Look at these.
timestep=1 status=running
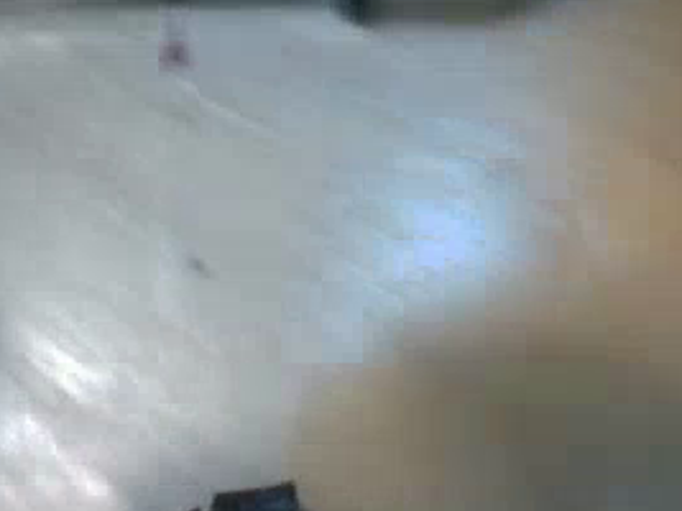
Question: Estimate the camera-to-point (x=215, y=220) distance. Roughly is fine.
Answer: 165 mm from the camera.

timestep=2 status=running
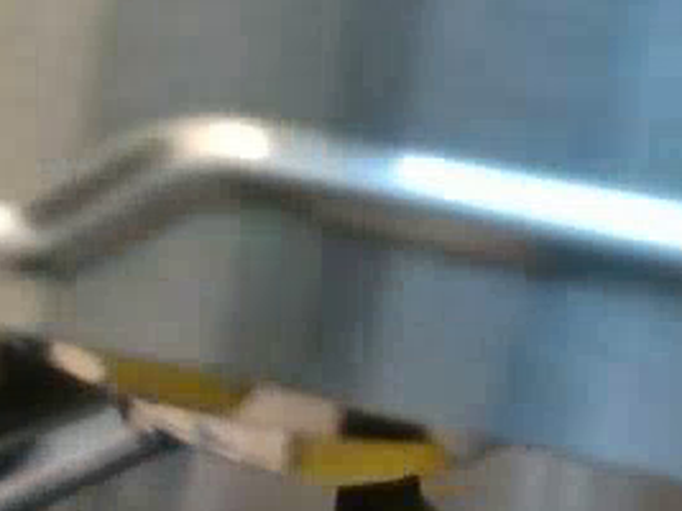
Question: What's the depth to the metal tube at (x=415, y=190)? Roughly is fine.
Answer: About 78 mm.

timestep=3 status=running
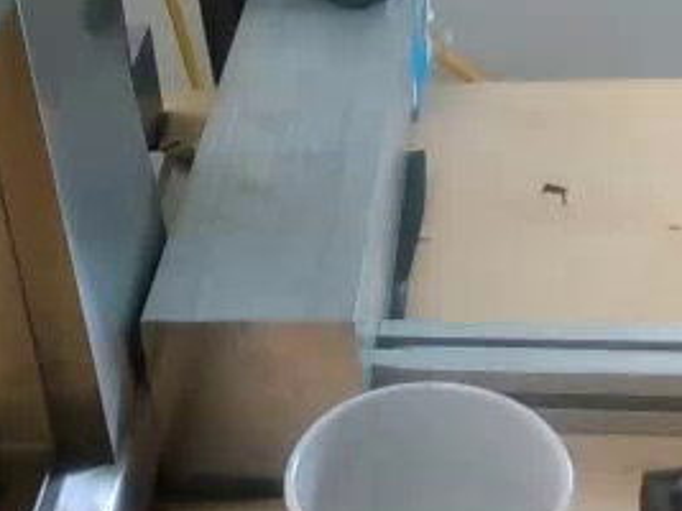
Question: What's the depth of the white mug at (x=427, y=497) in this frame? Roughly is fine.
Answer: Estimated at 488 mm.

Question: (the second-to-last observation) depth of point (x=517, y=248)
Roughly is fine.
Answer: Point (x=517, y=248) sits about 79 mm away.

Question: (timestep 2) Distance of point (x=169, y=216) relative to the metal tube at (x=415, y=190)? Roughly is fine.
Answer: The distance is about 13 mm.

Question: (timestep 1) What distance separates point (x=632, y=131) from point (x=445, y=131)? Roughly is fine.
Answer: It's about 18 mm.

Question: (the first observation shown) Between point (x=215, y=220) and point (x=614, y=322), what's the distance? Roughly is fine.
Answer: 42 mm or so.

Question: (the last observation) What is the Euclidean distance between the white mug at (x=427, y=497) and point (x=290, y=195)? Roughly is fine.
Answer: The distance is about 151 mm.

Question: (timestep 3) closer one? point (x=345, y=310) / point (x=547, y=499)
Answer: Point (x=547, y=499) is nearer the lens.

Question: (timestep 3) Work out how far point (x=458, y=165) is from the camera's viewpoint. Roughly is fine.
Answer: About 746 mm from the camera.

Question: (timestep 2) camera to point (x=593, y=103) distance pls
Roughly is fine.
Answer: 75 mm, roughly.

